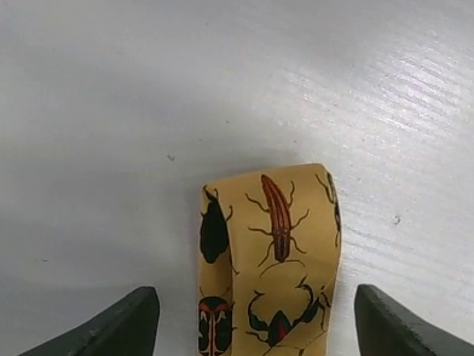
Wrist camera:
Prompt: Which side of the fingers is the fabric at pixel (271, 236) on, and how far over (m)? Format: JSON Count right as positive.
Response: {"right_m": 0.004}

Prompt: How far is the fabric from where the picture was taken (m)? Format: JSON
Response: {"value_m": 0.126}

